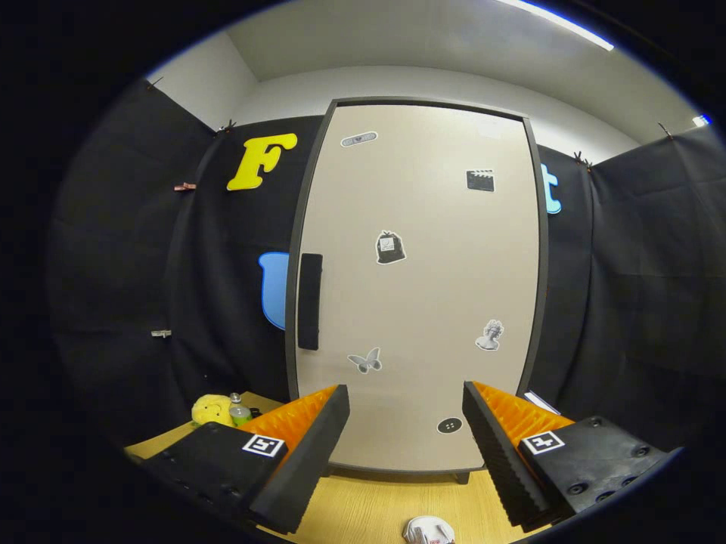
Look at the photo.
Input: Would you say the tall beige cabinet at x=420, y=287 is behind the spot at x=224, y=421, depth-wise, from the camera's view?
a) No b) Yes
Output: a
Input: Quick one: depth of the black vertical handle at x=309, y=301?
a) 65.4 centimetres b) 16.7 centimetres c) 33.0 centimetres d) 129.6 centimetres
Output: c
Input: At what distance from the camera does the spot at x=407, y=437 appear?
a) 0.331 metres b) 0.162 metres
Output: a
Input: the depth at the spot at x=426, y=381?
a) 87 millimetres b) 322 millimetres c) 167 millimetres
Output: b
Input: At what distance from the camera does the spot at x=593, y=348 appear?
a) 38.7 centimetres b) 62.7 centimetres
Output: b
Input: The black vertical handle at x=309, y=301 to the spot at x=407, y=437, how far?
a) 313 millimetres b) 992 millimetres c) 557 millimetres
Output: a
